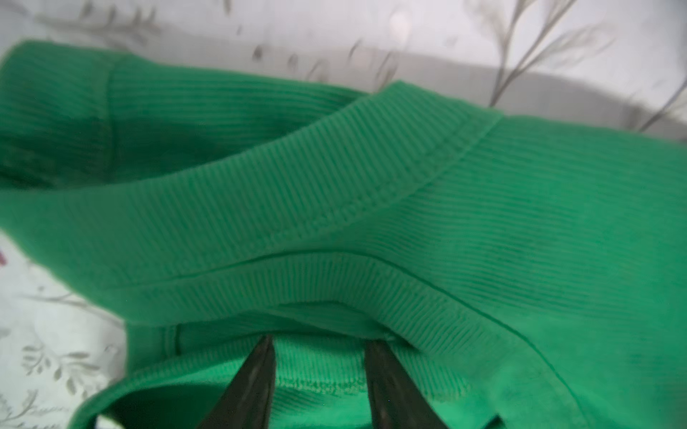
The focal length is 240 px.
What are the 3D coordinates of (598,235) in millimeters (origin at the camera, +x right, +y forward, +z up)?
(82, 71, -6)

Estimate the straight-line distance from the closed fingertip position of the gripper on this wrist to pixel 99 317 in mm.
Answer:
94

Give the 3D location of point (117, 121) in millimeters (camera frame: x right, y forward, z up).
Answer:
(-58, 68, 24)

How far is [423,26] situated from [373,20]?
13 millimetres

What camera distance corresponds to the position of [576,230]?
0.234 ft

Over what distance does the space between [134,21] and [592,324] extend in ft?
0.533

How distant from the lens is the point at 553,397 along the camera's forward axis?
0.304 ft

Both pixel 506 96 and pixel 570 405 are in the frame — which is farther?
pixel 570 405

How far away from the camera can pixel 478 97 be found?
66 millimetres

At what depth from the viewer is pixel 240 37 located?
0.212 ft

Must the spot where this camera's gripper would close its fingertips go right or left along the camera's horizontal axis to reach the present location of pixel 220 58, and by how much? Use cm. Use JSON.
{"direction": "left", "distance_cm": 2.8}

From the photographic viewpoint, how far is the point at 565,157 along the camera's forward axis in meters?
0.067

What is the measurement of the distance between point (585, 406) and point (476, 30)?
134 mm

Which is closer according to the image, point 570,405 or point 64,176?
point 64,176

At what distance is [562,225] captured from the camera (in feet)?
0.234

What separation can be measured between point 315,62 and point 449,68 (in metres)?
0.036

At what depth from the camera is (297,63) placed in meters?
0.066

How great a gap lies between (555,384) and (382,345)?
0.072m

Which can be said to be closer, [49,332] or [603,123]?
[603,123]

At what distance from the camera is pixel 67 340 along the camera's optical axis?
0.351 feet

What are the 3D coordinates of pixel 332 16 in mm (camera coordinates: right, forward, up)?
(3, 62, 47)

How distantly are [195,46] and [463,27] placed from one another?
0.071 meters

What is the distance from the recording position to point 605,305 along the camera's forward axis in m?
0.076

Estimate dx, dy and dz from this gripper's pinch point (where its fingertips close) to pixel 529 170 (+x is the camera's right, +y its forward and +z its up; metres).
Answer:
(0.059, -0.026, 0.062)

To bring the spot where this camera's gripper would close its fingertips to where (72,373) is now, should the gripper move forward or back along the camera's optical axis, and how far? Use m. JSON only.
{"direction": "forward", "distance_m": 0.020}
